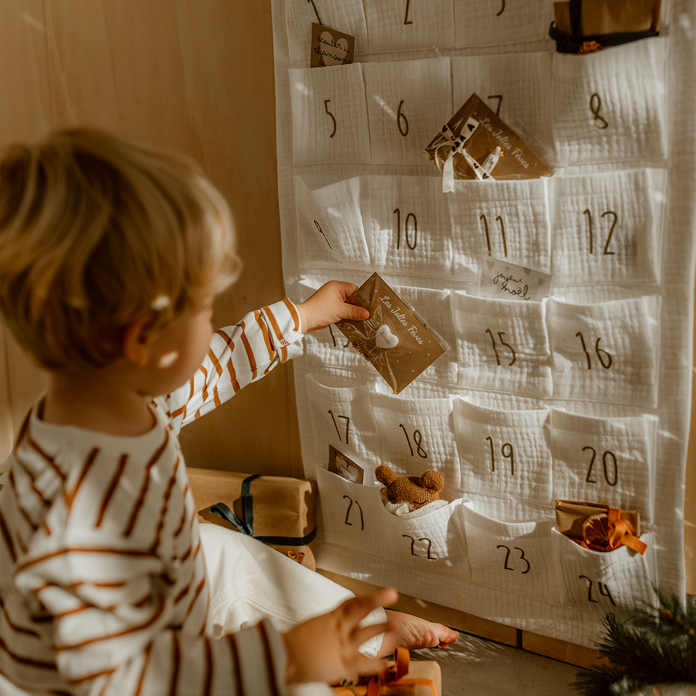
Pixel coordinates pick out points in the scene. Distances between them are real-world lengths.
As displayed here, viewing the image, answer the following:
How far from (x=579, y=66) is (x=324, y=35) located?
0.37 meters

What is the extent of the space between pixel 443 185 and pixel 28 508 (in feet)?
2.00

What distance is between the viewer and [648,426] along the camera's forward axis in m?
0.79

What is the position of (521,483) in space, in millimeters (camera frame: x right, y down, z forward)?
(249, 195, 896)

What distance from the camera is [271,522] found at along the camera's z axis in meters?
1.10

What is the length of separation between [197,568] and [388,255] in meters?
0.50

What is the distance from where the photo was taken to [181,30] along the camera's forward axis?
102 centimetres

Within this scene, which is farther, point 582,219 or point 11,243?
point 582,219

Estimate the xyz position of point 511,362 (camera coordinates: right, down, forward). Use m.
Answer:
(0.23, 0.02, 0.86)

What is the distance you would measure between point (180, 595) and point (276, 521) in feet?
1.54

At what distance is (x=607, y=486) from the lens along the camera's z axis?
83 centimetres

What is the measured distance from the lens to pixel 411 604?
107 cm

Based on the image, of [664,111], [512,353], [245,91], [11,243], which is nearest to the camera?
[11,243]

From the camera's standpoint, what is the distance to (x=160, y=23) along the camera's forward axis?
1.04 m

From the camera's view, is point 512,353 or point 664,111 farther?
point 512,353

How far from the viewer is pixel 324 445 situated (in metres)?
1.06

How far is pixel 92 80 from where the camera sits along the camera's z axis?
1.13m

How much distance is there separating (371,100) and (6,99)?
81 cm

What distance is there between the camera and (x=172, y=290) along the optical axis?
54 cm

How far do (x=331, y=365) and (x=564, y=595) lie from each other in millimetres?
485

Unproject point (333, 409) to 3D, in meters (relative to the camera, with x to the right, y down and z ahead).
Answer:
(-0.02, 0.10, 1.02)

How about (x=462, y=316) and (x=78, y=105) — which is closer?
(x=462, y=316)

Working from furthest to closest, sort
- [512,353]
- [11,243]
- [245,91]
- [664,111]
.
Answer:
[245,91] > [512,353] > [664,111] > [11,243]
